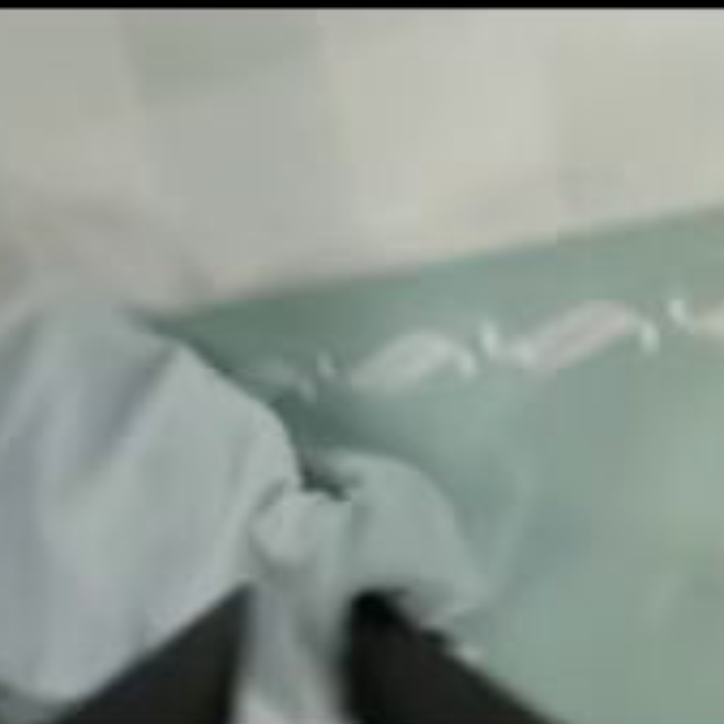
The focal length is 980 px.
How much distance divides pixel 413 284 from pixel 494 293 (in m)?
0.017

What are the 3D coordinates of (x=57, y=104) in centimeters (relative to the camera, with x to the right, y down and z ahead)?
(-6.8, -5.8, 22.1)

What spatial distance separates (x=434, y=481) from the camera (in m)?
0.216

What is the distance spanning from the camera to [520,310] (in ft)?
0.684

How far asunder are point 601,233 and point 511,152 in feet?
0.079

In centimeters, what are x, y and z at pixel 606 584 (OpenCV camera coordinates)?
(5.4, 5.0, 22.1)

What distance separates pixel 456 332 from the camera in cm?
21.3

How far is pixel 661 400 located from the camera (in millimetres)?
207

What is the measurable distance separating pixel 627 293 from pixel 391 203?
0.167ft

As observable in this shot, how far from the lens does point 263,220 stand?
0.710 feet

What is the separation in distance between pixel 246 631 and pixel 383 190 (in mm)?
94

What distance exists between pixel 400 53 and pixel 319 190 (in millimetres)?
32

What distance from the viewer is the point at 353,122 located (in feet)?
0.673

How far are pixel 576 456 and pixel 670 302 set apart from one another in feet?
0.122

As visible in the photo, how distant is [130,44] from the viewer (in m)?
0.212

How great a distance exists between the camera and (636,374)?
206 millimetres

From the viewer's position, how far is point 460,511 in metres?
0.216

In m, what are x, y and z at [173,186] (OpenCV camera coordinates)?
(-0.042, -0.039, 0.219)
